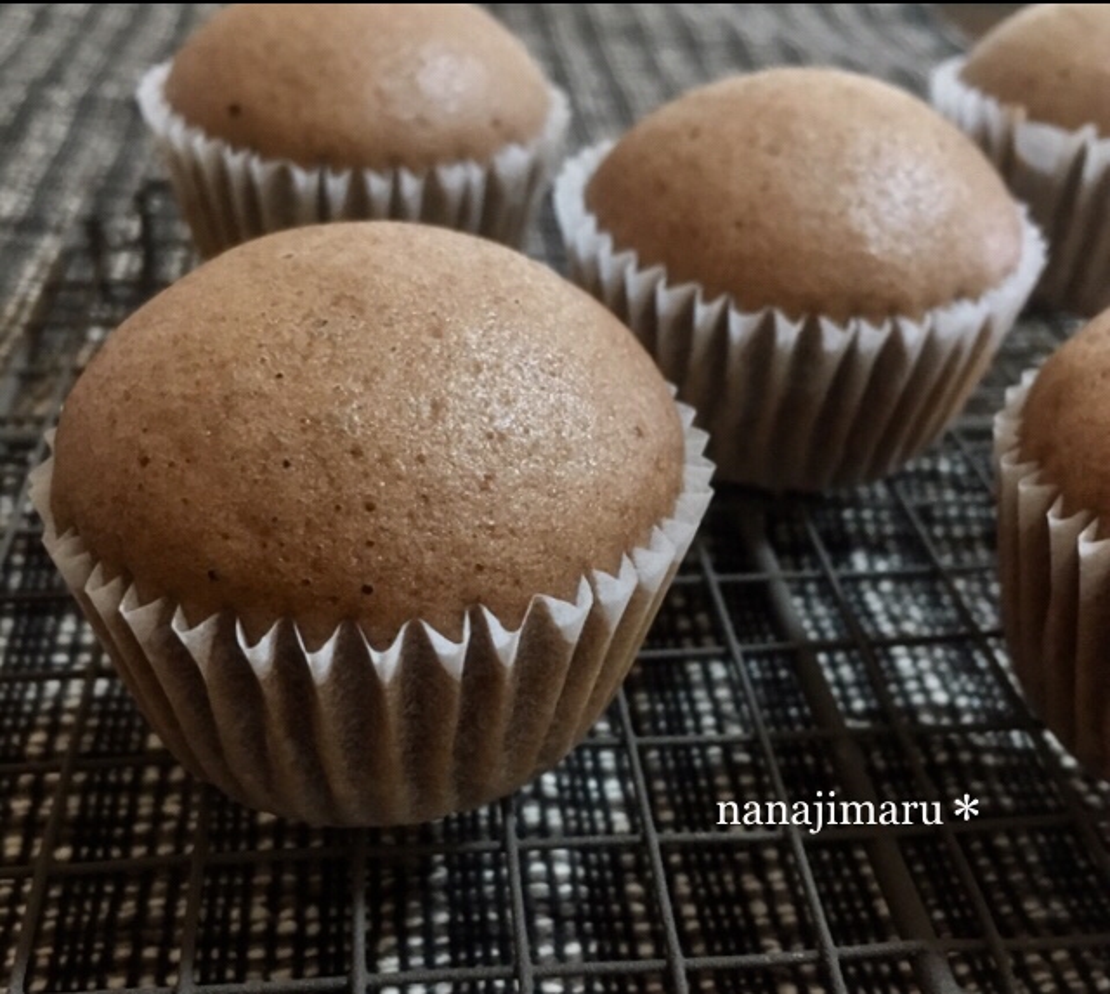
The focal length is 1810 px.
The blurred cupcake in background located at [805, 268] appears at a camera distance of 9.2 in.
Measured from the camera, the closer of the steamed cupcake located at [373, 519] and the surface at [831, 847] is the steamed cupcake located at [373, 519].
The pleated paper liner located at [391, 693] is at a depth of 7.1 in.
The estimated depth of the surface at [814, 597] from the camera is 9.8 in.
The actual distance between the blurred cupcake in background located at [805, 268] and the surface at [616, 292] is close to 1.1 in.
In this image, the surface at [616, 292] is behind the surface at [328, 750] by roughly 2.5 in.
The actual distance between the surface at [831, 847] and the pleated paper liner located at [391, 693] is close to 2.4 in.
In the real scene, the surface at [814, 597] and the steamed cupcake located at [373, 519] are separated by 3.5 in, point to point.
